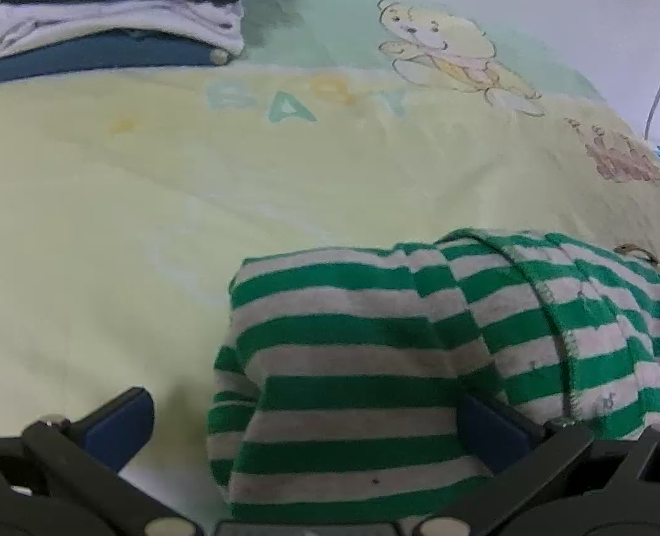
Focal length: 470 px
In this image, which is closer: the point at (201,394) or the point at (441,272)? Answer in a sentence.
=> That's the point at (441,272).
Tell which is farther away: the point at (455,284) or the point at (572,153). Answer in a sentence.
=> My answer is the point at (572,153).
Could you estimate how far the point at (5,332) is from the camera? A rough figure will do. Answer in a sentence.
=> It's roughly 18 cm from the lens.
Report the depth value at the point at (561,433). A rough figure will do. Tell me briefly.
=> Roughly 9 cm.
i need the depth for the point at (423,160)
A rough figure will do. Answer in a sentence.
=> I'd estimate 32 cm.
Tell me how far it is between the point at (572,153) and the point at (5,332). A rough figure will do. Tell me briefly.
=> Estimated: 44 cm.
